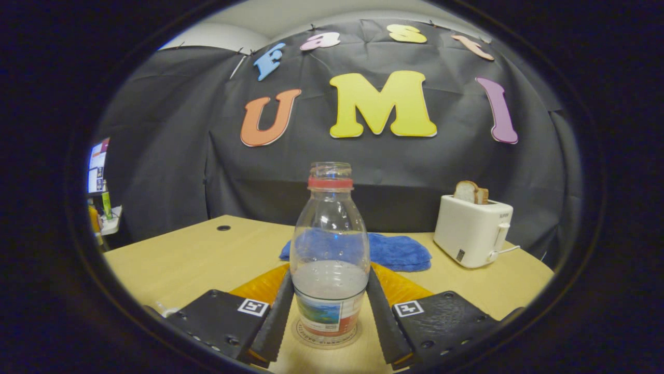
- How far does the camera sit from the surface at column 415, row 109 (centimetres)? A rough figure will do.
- 44 cm
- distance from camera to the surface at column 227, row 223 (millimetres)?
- 595 mm
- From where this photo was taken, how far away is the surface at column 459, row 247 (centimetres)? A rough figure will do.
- 29 cm
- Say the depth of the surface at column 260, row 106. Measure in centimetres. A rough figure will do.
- 74 cm
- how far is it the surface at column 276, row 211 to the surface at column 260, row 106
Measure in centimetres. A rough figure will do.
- 65 cm
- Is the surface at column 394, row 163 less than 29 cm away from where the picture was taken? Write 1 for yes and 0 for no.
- 0
